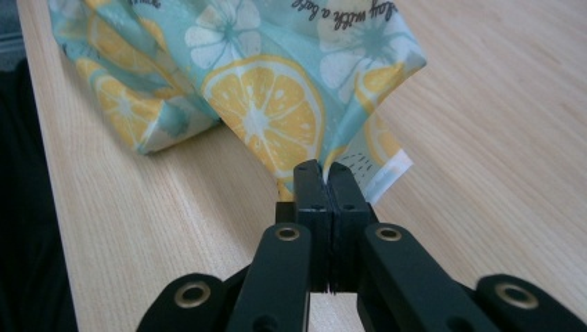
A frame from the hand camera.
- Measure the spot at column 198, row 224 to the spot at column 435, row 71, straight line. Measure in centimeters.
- 22.8 cm.
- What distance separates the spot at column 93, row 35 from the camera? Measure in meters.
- 0.185 m.
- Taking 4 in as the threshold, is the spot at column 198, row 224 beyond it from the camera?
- Yes.
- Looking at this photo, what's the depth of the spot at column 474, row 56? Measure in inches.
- 10.9 in.
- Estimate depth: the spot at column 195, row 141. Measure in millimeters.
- 184 mm.
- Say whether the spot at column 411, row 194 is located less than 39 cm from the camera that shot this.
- Yes.
